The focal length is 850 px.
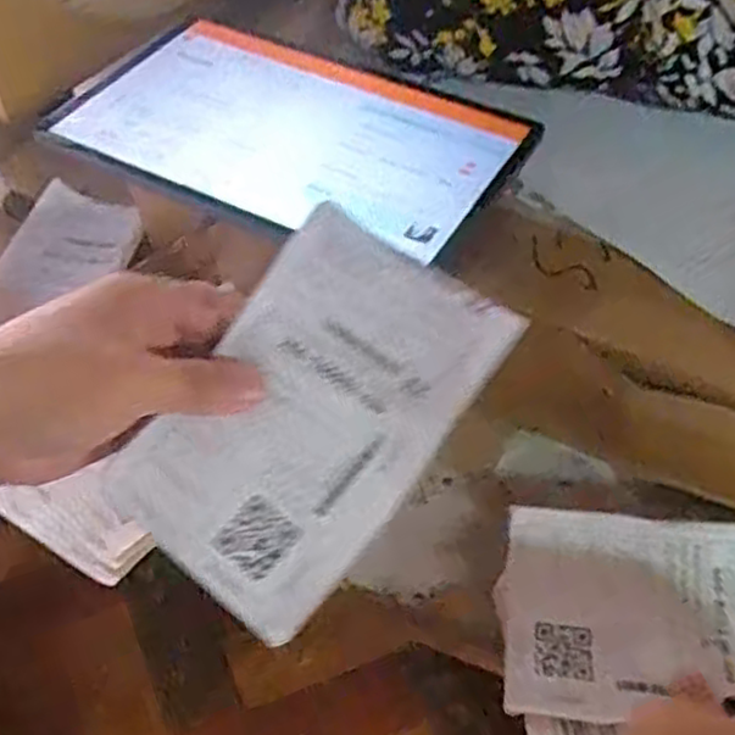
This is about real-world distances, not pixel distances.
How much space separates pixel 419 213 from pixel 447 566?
7.04 inches

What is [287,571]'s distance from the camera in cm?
30.9

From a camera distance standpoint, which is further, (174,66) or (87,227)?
(87,227)

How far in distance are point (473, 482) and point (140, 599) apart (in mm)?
455

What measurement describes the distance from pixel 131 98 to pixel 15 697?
21.40 inches

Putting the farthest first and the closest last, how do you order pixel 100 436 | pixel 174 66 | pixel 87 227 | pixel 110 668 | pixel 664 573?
pixel 110 668 > pixel 87 227 > pixel 174 66 > pixel 664 573 > pixel 100 436

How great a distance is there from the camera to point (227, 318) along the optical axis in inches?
13.88

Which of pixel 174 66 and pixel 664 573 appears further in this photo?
pixel 174 66

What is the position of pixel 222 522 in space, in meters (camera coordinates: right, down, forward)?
(-0.055, 0.059, 0.321)

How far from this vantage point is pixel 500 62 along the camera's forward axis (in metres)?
0.55

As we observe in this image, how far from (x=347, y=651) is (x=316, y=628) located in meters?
0.04

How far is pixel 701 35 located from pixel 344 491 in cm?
36.2

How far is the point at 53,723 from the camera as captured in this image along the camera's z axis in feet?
2.41

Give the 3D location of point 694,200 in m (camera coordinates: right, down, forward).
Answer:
(0.197, -0.101, 0.523)

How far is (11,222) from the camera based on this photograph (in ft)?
1.92

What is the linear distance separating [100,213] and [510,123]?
11.09 inches

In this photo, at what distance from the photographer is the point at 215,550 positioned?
1.041ft

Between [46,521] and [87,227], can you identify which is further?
[87,227]

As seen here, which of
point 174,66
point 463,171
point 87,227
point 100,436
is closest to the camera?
point 100,436

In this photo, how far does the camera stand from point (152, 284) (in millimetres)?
346

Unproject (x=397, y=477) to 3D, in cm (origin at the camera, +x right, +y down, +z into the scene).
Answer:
(1.1, 4.1, 31.9)

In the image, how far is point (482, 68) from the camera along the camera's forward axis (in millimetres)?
559

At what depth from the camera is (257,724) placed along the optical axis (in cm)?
72.7
